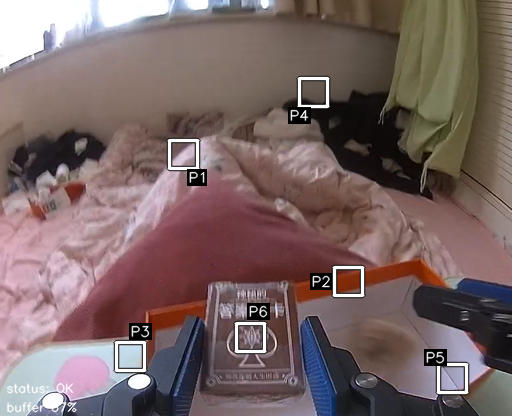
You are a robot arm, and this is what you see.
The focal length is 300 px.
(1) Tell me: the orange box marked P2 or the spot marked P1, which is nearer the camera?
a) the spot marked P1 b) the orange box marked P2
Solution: b) the orange box marked P2
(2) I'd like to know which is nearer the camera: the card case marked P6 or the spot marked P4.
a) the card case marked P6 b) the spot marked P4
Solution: a) the card case marked P6
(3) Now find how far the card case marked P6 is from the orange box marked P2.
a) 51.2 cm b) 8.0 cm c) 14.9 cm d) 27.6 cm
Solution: c) 14.9 cm
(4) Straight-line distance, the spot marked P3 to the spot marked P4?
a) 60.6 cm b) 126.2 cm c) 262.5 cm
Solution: b) 126.2 cm
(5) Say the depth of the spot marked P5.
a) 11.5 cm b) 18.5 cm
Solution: b) 18.5 cm
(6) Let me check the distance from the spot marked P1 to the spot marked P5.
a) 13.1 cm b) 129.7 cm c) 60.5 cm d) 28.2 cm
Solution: c) 60.5 cm
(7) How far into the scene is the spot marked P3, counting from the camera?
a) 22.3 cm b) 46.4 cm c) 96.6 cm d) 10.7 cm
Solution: a) 22.3 cm
